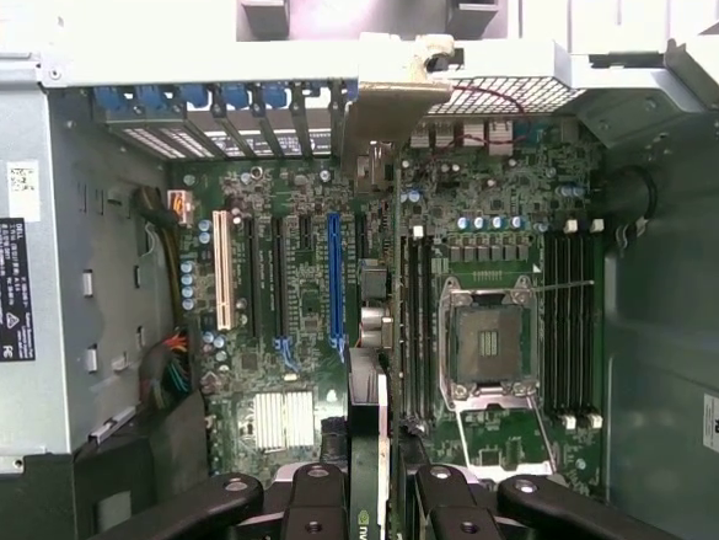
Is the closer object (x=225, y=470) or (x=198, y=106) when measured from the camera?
(x=198, y=106)

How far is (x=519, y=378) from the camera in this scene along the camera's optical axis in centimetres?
37.2

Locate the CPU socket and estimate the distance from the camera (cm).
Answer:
(488, 341), 37.1 cm

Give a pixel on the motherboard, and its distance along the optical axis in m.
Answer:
[300,352], 0.365 m

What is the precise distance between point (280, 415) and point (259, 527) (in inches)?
11.00

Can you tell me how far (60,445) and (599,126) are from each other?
1.140 feet

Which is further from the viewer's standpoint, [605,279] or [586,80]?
[605,279]

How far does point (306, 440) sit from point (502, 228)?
0.219m

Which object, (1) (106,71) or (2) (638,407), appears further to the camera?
(2) (638,407)

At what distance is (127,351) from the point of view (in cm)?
28.1

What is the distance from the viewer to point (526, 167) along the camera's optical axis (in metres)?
0.370

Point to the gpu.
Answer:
(374, 388)

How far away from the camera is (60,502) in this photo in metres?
0.213

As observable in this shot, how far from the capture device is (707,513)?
0.270 m

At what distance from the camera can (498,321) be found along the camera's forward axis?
37.1 centimetres

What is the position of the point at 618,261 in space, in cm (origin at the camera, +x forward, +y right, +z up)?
(36.3, 19.3, 0.6)

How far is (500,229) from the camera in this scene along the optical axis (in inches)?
14.54

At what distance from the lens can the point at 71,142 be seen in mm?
228

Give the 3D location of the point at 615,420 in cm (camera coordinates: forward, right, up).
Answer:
(36.6, 19.4, -11.4)

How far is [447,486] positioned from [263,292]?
27.7 centimetres
